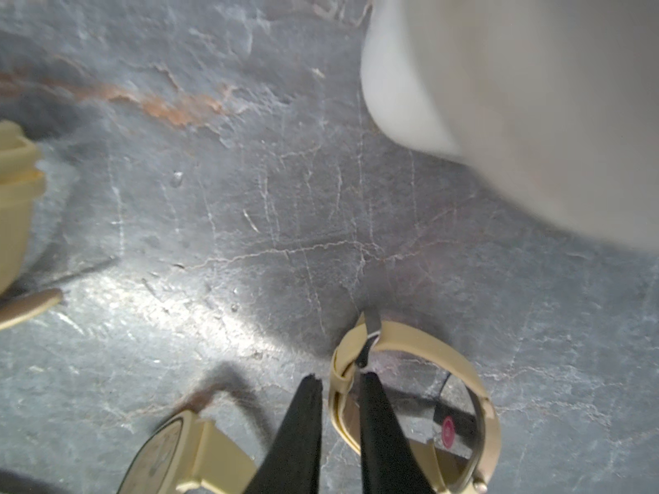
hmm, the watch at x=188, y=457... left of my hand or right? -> left
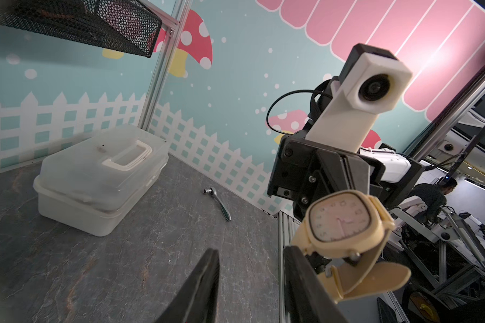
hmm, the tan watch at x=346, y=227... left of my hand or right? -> right
